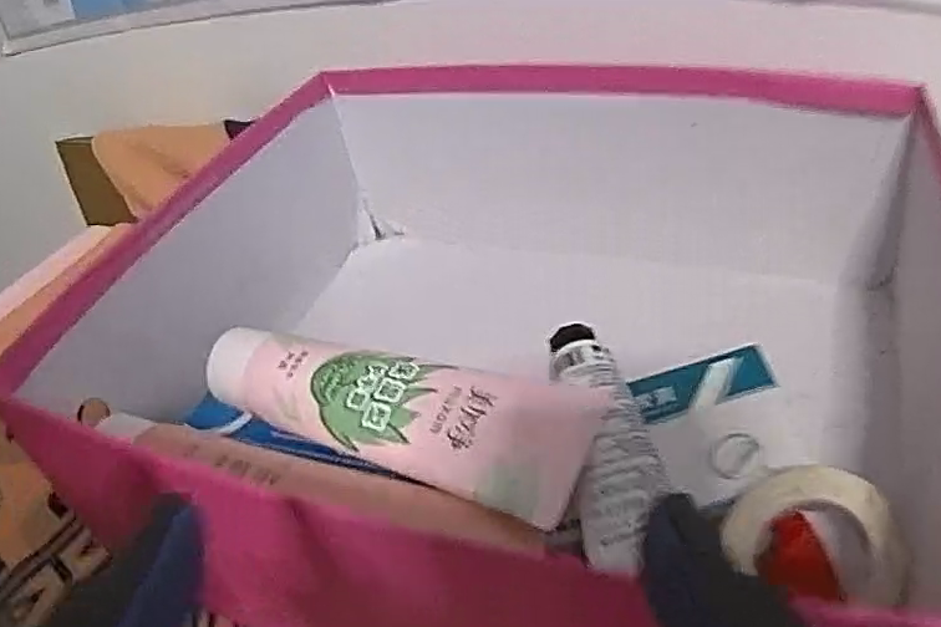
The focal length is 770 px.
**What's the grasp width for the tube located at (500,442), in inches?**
~1.5 in.

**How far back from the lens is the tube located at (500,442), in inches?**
~9.3 in.

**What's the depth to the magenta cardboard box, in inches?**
~16.3 in.

